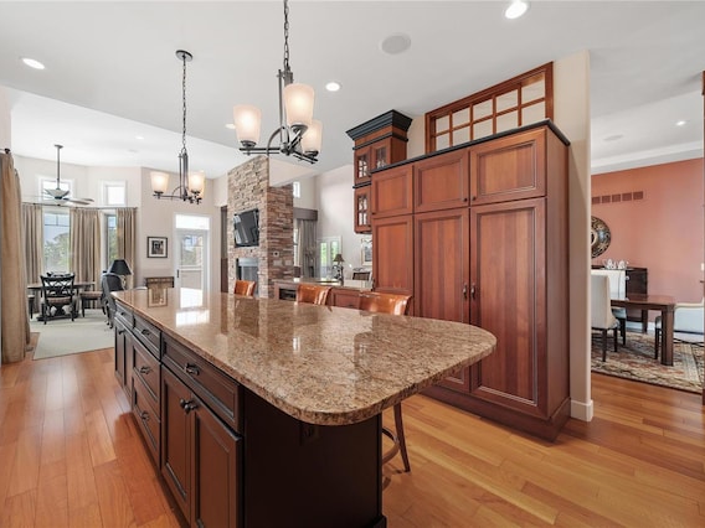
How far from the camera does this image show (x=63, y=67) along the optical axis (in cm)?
264

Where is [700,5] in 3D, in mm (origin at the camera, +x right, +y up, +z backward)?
(2120, 1576, -1975)

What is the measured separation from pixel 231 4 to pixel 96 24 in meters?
0.97

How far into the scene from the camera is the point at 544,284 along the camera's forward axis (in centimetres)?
215

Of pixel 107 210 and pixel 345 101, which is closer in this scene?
pixel 345 101

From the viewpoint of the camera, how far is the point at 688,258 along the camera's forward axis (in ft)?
17.0

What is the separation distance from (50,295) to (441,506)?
7671 millimetres

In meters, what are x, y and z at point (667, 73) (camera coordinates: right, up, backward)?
(2.62, 1.59, -2.70)

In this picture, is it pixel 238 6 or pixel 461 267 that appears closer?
pixel 238 6

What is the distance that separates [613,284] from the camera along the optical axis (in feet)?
15.4

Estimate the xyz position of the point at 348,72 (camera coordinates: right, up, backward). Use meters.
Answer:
(-0.04, 1.62, -2.74)

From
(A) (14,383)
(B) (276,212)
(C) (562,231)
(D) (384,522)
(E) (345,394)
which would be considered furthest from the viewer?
(B) (276,212)

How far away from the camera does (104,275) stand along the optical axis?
19.9 feet

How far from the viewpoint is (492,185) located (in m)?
2.37

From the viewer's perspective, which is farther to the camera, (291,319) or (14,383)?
(14,383)

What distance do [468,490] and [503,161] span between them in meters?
2.07

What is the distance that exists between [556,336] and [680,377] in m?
2.13

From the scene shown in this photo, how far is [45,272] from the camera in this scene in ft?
23.1

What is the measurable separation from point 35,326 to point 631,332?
33.1 feet

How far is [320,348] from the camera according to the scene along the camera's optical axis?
1100 mm

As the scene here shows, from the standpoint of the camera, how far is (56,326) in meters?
5.74

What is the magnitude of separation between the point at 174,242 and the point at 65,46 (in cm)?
624

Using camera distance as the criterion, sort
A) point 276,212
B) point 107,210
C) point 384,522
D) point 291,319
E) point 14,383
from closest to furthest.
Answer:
1. point 384,522
2. point 291,319
3. point 14,383
4. point 276,212
5. point 107,210
